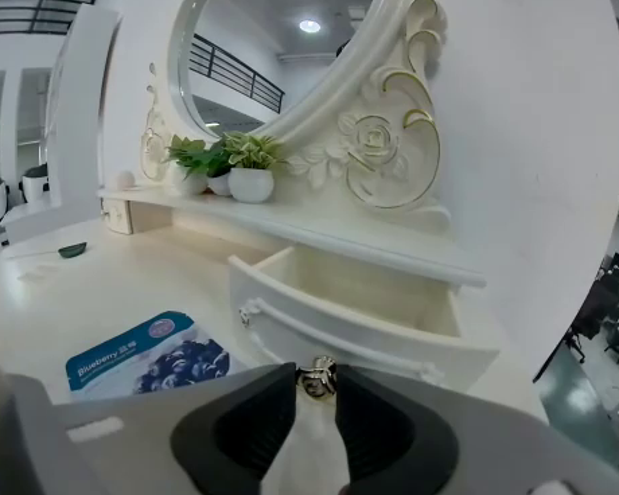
Depth to the point at (316, 171), please.
11.2 inches
Tell me the distance from the camera to the point at (486, 178).
8.3 inches
Relative to the camera, is the point at (323, 229) nearer than the point at (324, 339)?
no
From the camera's point of view, which is nearer: the point at (271, 96) or the point at (221, 296)?
the point at (221, 296)
How far does the camera sit from the point at (429, 225)?
9.6 inches
